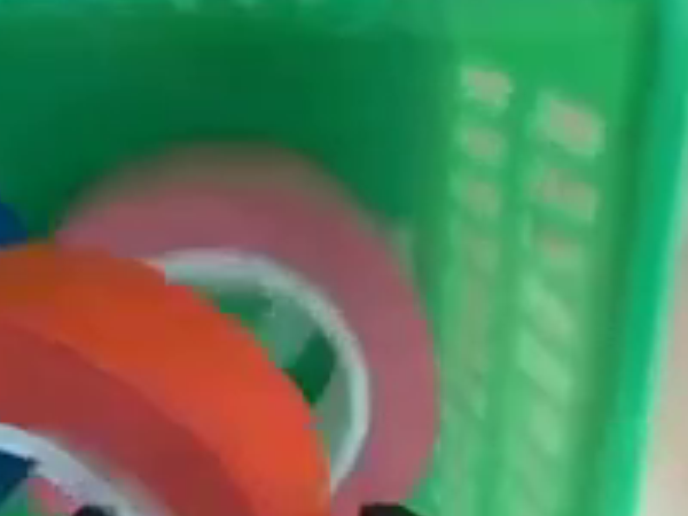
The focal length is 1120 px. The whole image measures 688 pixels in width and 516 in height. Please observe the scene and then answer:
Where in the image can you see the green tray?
(579, 211)

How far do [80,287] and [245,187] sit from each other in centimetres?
5.8

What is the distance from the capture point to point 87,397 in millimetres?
91

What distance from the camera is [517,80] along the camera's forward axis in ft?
0.544

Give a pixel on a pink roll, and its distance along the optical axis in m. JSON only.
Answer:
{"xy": [311, 304], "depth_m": 0.149}

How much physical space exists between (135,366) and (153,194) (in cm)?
6.3

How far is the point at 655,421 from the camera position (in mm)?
193

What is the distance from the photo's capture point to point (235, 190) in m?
0.153

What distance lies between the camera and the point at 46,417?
0.092 metres

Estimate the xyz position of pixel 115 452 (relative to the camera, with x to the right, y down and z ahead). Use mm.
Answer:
(-19, 16, 92)

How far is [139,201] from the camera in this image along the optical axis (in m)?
0.153

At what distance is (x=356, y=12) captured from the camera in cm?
16.0

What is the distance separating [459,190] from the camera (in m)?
0.170

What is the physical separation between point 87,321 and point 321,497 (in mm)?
27

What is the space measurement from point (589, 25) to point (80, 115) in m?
0.071

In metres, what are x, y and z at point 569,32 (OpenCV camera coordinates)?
(0.030, -0.030, 0.164)
